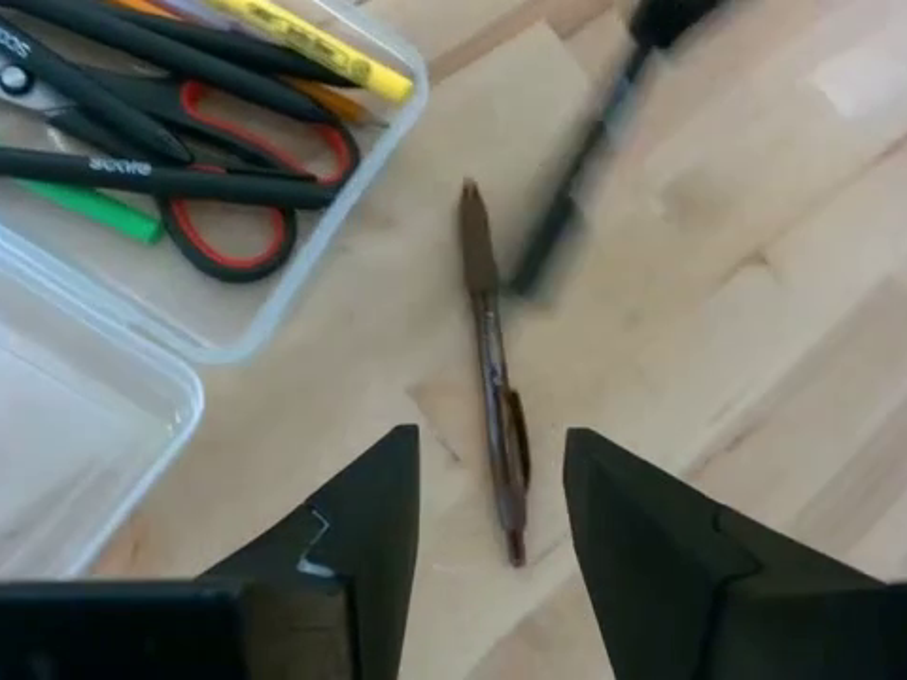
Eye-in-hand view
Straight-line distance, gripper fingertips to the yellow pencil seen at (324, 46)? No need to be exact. 0.16 metres
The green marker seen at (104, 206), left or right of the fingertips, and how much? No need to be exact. 0.12 metres left
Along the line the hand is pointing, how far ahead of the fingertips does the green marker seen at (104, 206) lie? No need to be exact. 0.11 metres
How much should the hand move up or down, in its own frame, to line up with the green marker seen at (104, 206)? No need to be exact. 0.03 metres up
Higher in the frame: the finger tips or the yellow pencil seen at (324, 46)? the yellow pencil seen at (324, 46)
